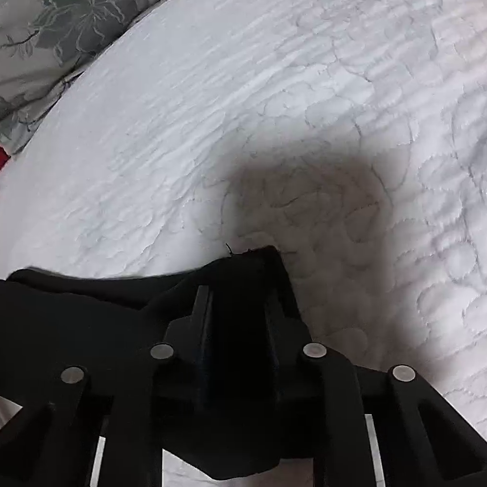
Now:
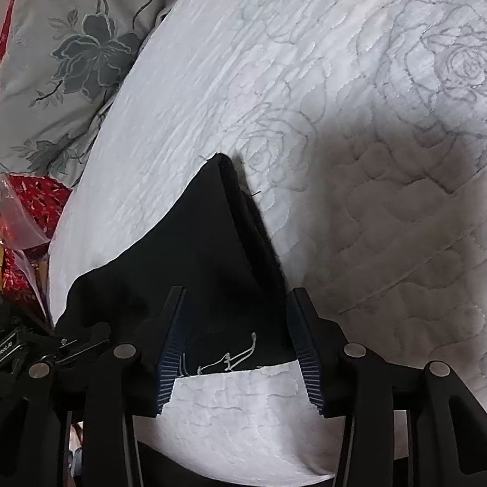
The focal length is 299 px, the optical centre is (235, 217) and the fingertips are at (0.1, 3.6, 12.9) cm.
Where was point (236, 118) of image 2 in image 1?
[272, 144]
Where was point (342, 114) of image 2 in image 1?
[425, 192]
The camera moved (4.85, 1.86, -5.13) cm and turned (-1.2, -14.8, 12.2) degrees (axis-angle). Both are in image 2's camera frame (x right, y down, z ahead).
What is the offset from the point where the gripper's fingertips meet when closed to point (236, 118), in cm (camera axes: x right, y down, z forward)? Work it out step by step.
In image 1: (272, 144)
Lens distortion: small
Corrected for the turn = (272, 144) rotated by (1.2, 14.8, -12.2) degrees = (336, 117)
Parallax in x = 336 - 236 = 100 px
Pixels from centre = 336 - 235 = 101 px
Depth = (focal length × move right - pixels from centre × move ahead) / parallax = (299 × 4.85 - 101 × (-5.13)) / 100 = (1450.15 - (-518.13)) / 100 = 1968.28 / 100 = 19.7 cm
Right of the camera ≈ 0.1 cm
Down from the camera ≈ -6.8 cm
Offset = (right, down, depth) - fingertips = (0.1, -6.8, 19.7) - (0.1, 3.6, 12.9) = (0.0, -10.4, 6.8) cm
Is that point where the fingertips would close? no
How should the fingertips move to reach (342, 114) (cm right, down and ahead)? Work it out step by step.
In image 1: (425, 192)
Lens distortion: too large to triangulate
Depth by eye ≈ 13.3 cm
Right of the camera ≈ 5.2 cm
Down from the camera ≈ -5.1 cm
Offset = (right, down, depth) - fingertips = (5.2, -5.1, 13.3) - (0.1, 3.6, 12.9) = (5.1, -8.7, 0.4) cm
Is that point where the fingertips would close? no
